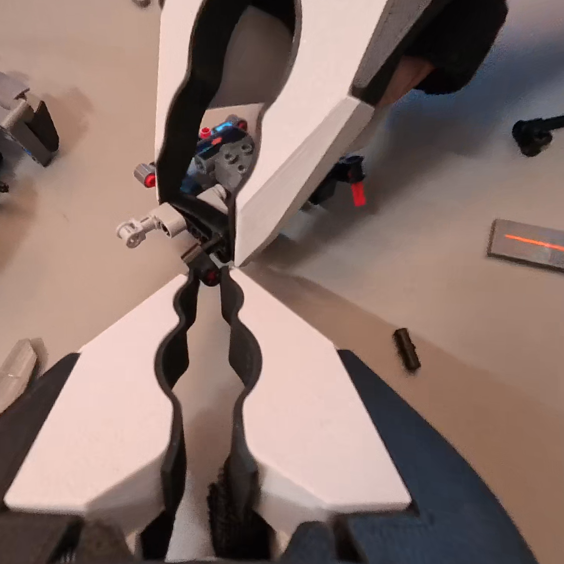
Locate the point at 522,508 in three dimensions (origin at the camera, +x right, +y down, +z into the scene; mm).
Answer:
(81, 80, 152)

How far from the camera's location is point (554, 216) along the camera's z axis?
191 mm

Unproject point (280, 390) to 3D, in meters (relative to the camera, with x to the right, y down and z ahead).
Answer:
(-0.001, 0.023, 0.084)

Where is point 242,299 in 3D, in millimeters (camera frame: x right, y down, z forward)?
(-12, 6, 114)

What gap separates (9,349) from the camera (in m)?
0.165

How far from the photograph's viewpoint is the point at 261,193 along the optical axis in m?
0.127

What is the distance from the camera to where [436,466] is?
2.85 inches

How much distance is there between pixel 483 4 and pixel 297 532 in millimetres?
131

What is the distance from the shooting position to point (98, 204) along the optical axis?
191 mm

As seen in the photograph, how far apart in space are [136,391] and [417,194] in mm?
157

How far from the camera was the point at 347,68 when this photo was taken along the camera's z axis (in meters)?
0.108

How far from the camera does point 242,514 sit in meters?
0.145

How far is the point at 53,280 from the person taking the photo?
177mm

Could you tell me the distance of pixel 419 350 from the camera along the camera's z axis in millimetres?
170
